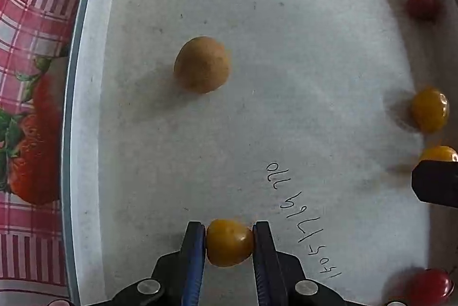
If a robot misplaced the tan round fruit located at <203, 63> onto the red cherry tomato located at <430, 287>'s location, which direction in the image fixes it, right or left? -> left
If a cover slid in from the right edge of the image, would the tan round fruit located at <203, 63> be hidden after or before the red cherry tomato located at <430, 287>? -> after
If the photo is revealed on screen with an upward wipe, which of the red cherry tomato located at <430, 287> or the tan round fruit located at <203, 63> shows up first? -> the red cherry tomato
